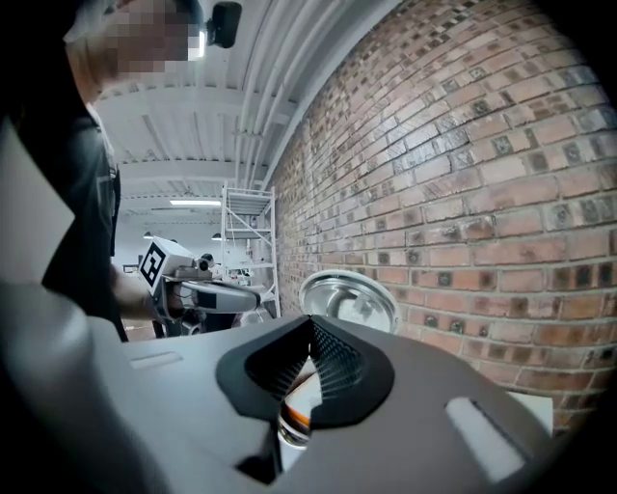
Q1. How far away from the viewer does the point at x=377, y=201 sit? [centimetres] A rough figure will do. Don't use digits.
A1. forty-nine centimetres

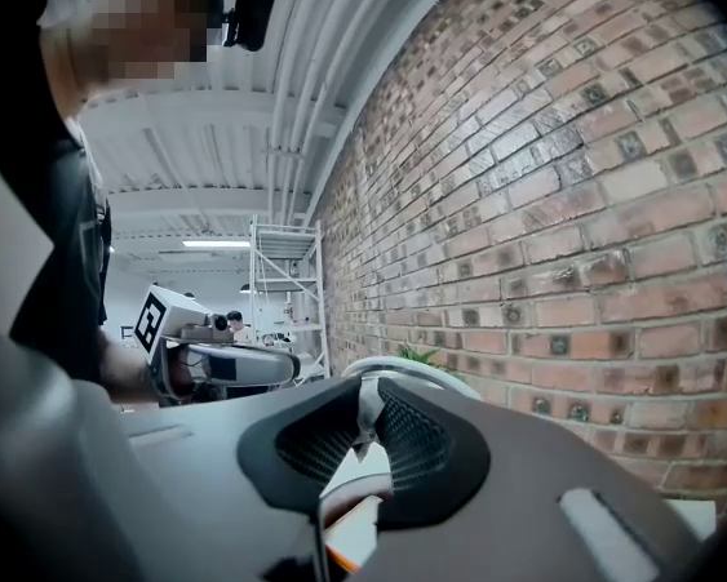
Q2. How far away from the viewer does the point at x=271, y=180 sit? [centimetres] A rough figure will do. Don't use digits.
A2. one hundred ninety centimetres

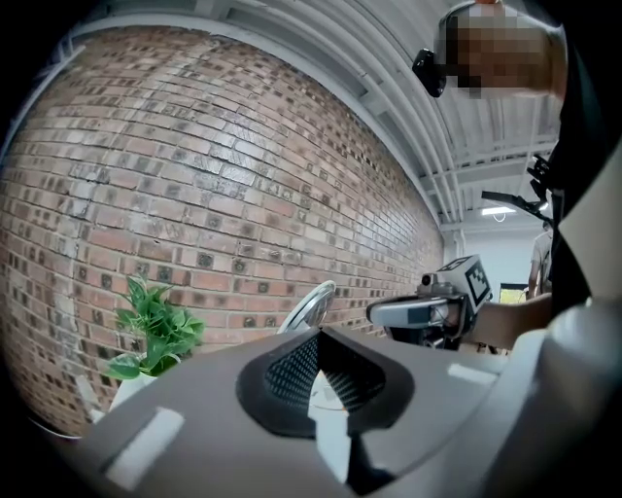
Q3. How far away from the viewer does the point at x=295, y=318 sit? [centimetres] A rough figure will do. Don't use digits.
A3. sixteen centimetres

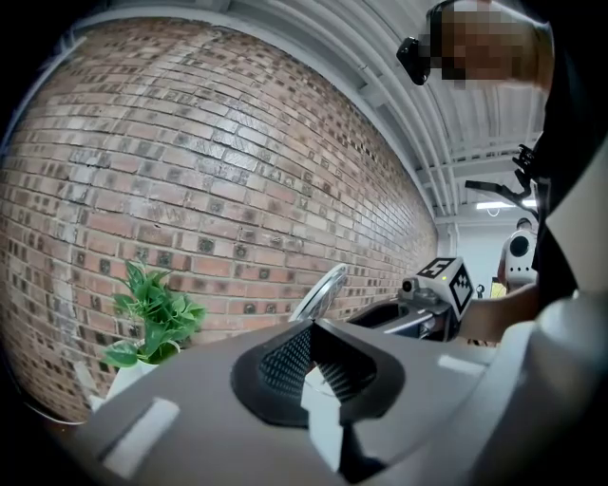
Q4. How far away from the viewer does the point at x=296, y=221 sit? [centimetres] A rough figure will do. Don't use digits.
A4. fifty-five centimetres

